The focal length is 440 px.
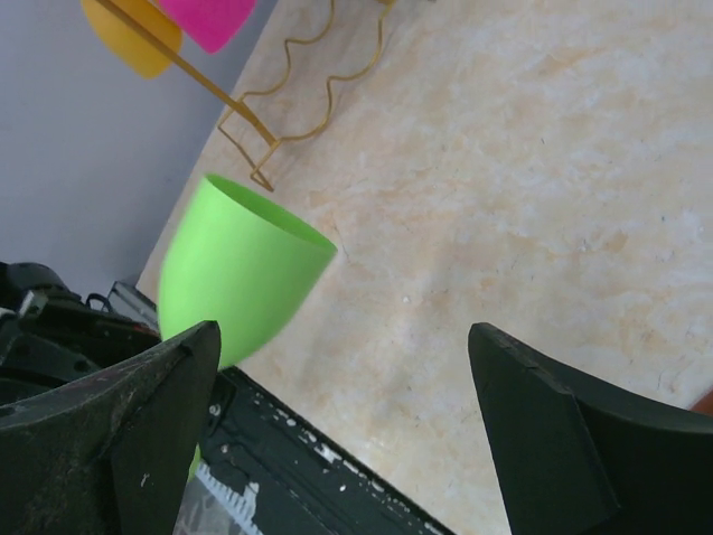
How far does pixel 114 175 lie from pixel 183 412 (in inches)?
29.57

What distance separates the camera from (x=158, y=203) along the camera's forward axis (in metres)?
0.81

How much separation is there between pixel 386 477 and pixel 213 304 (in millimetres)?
276

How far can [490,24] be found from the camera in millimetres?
510

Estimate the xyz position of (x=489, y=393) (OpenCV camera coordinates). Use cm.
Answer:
(4.0, 3.7, 13.0)

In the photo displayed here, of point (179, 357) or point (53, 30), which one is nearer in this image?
point (179, 357)

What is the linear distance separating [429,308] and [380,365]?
7.7 cm

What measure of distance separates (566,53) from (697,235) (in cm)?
22.8

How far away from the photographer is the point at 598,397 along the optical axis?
84mm

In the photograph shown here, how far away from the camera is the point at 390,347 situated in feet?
1.47

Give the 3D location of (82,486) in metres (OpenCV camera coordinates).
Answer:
(-0.046, 0.037, 0.073)

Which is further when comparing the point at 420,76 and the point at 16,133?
the point at 16,133

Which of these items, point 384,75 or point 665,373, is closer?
point 665,373

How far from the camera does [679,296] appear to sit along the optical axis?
1.071 ft

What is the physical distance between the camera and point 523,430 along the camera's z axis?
10.5 cm

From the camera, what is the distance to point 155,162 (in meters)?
0.78

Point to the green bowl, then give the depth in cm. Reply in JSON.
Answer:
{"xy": [238, 271], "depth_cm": 21.3}

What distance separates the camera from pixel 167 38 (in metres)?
0.53
